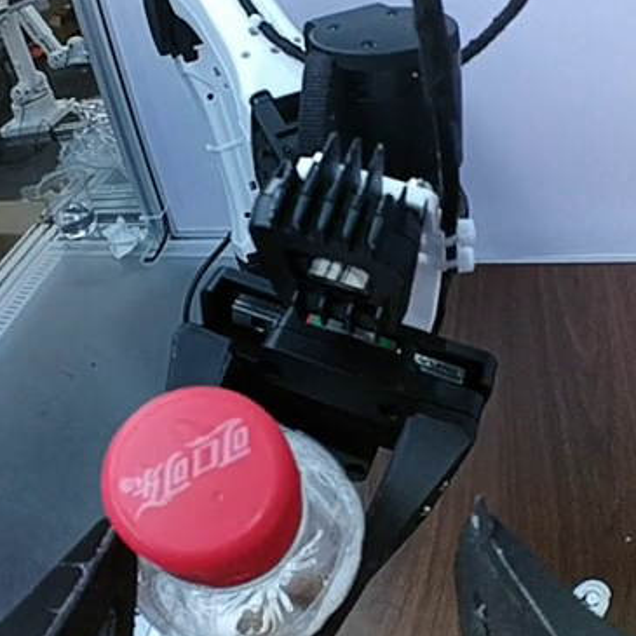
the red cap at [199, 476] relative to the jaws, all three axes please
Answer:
left: 1.4 cm, up: 2.7 cm, back: 0.7 cm
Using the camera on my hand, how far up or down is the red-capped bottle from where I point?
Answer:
up: 2.4 cm
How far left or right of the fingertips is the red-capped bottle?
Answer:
left: 0.8 cm
